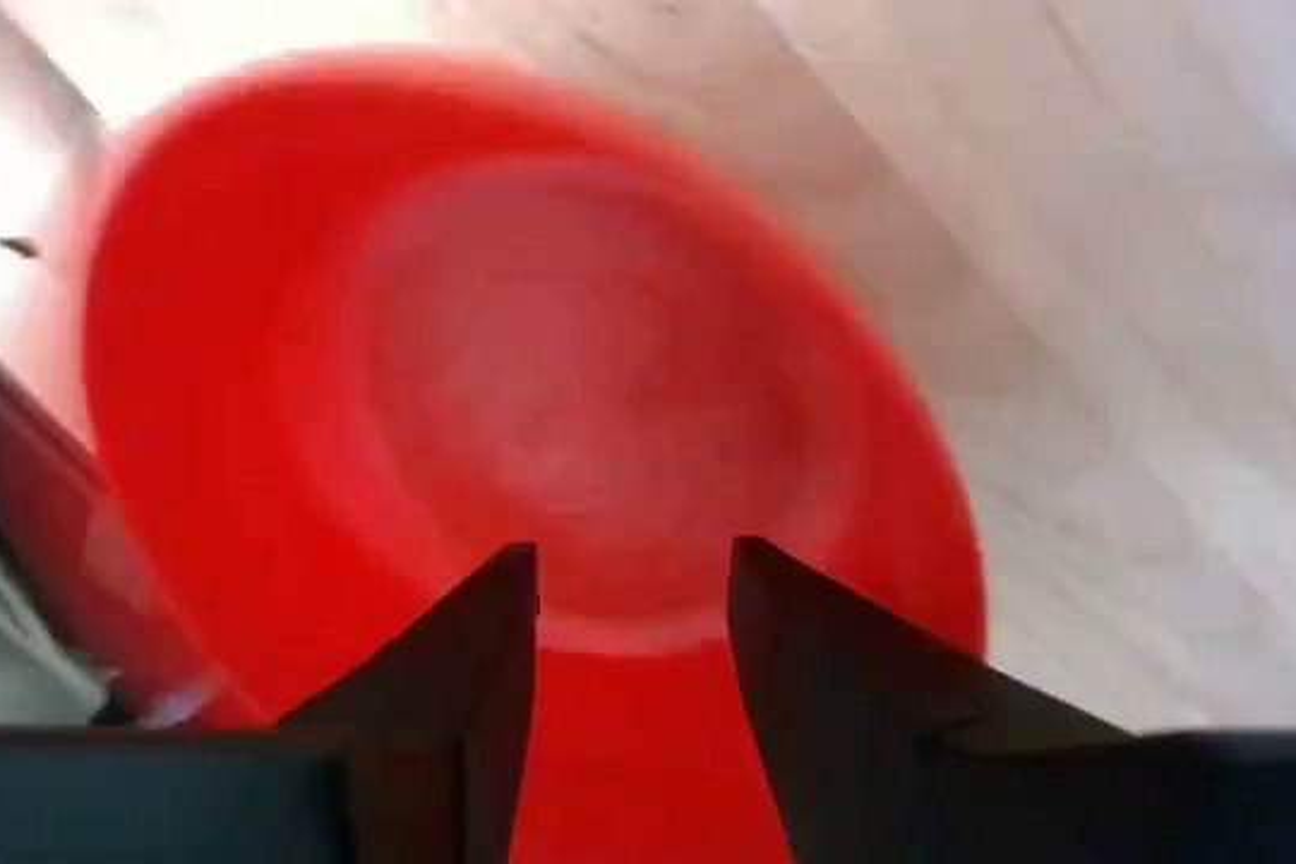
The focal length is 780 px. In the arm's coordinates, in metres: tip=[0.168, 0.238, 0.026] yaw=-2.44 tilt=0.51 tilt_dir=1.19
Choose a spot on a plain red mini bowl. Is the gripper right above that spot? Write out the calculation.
Plain red mini bowl: pixel (464, 337)
Spot straight below the gripper: (677, 479)
Error right in the image ~ -0.038 m
Error up in the image ~ 0.018 m
Image right, in the arm's axes = (cos(yaw), sin(yaw)) = (cos(-2.44), sin(-2.44)) = (-0.764, -0.645)
Image up, in the arm's axes = (-sin(yaw), cos(yaw)) = (0.645, -0.764)
Move = error right * image right + error up * image up = -0.038 * (-0.764, -0.645) + 0.018 * (0.645, -0.764) = (0.041, 0.011) m
Goal = tip + move = (0.168, 0.238) + (0.041, 0.011) = (0.209, 0.249) m
Distance to move = sqrt(0.041**2 + 0.011**2) = 0.042 m
Lined up (within 0.02 m)? 0.042 >= 0.02, so no
